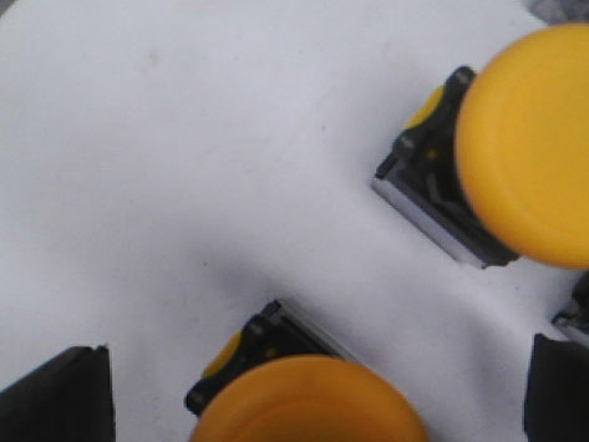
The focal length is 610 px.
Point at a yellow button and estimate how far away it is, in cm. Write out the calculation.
Pixel: (580, 143)
Endpoints: (579, 24), (579, 267)
Size in the image = 267 - 24 = 243 px
Real size: about 3.8 cm
Depth = focal length * real size / size in the image = 610 * 3.8 / 243 = 9.5 cm
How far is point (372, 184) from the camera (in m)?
0.162
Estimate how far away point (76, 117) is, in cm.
16.0
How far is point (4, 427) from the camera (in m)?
0.073
